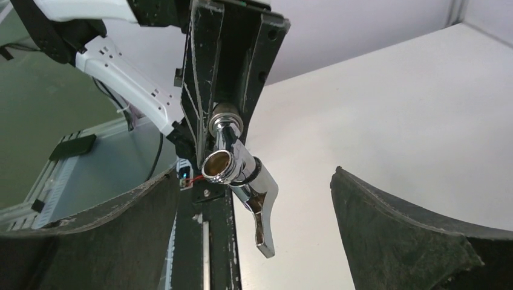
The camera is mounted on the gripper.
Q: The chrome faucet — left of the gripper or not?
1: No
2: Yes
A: 2
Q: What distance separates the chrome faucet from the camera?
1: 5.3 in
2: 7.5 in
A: 1
